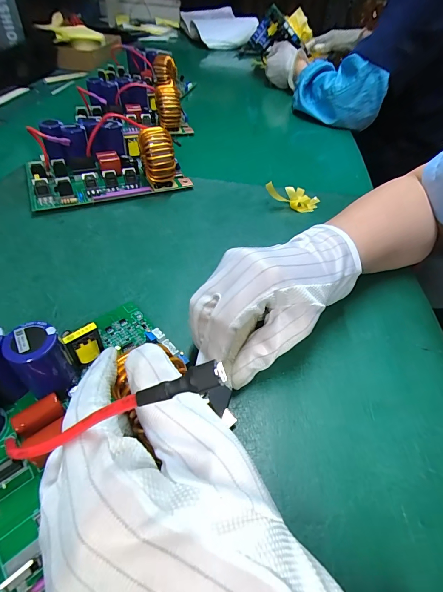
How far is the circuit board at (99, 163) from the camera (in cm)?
41.5
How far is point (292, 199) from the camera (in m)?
0.41
